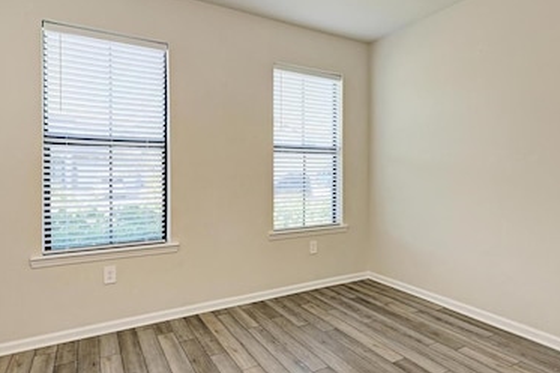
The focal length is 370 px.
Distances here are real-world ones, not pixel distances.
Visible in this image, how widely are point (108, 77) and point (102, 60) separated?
124mm

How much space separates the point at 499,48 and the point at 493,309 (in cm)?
204

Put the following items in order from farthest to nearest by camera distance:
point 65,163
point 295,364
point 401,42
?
point 401,42
point 65,163
point 295,364

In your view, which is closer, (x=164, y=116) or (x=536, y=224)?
(x=536, y=224)

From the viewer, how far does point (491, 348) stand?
2.44 metres

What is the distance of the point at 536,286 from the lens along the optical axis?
99.0 inches

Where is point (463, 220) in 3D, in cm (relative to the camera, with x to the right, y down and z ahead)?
(158, 28, 304)

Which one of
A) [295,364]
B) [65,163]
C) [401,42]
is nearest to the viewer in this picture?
[295,364]

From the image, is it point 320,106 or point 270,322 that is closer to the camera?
point 270,322

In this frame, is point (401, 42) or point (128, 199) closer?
point (128, 199)

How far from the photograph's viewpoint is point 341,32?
12.2ft

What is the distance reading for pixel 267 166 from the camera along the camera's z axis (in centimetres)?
348

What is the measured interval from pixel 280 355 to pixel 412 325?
43.1 inches

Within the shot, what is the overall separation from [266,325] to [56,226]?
168 centimetres

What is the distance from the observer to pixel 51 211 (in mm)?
2719

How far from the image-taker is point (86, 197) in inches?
111

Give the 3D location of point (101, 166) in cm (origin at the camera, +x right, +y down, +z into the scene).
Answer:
(-132, -16, 286)

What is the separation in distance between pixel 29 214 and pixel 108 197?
486 mm

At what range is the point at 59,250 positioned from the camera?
2746 mm

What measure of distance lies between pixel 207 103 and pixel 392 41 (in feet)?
6.68

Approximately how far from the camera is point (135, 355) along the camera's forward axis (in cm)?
252

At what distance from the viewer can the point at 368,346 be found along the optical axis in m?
2.53

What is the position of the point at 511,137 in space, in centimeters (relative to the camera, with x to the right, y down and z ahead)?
(176, -37, 263)
